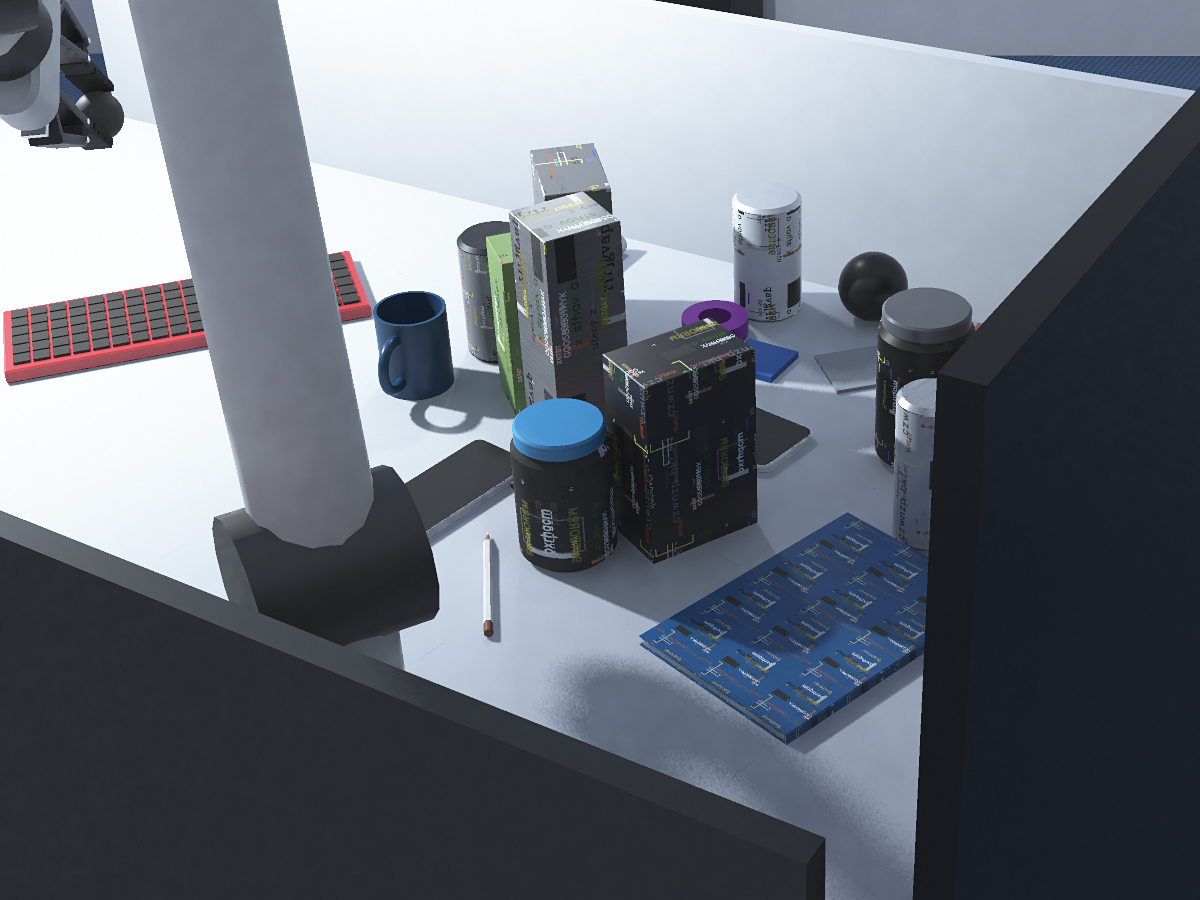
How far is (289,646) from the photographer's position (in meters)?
1.047

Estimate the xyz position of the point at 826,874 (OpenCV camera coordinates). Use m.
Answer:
(0.147, 0.276, 1.227)

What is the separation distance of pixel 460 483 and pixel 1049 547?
85.4 centimetres

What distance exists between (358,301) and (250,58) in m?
0.843

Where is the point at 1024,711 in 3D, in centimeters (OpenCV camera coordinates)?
(19.4, 11.9, 86.1)

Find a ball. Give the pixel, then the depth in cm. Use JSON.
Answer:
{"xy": [870, 284], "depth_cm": 178.4}

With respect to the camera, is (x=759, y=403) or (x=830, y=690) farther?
(x=759, y=403)

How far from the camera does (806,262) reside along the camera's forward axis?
217.3 cm

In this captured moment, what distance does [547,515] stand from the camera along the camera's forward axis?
1481 mm

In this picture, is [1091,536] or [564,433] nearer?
[1091,536]

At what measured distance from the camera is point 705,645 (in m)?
1.416

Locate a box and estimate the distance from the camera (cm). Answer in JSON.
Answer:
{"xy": [568, 296], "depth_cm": 156.4}

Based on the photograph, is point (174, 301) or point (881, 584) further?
point (174, 301)

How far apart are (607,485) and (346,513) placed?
0.357 meters

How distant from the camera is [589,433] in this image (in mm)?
1462

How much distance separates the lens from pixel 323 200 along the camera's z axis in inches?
83.76

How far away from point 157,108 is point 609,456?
1.721ft

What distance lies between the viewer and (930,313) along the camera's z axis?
1545 mm

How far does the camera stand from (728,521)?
1540 mm
